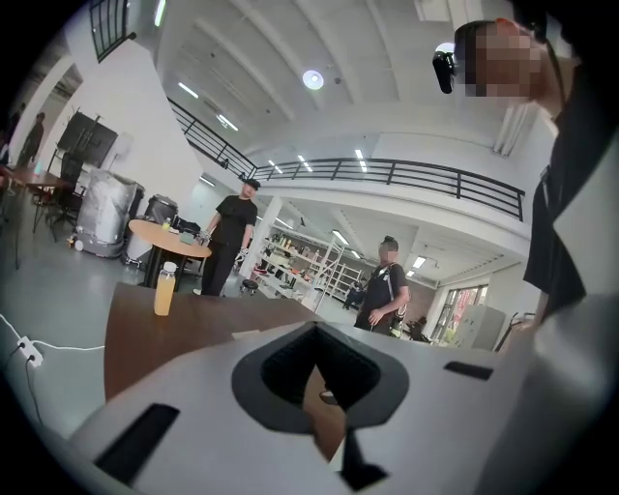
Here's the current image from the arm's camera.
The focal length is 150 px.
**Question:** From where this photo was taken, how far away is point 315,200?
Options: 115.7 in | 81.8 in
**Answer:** 115.7 in

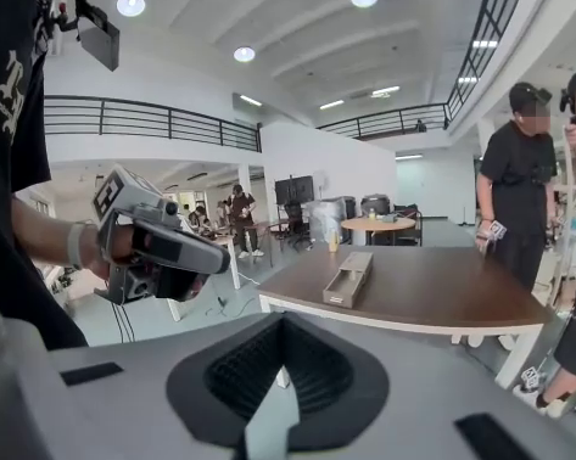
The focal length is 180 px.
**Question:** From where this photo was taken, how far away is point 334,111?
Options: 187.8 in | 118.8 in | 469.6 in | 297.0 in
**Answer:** 297.0 in

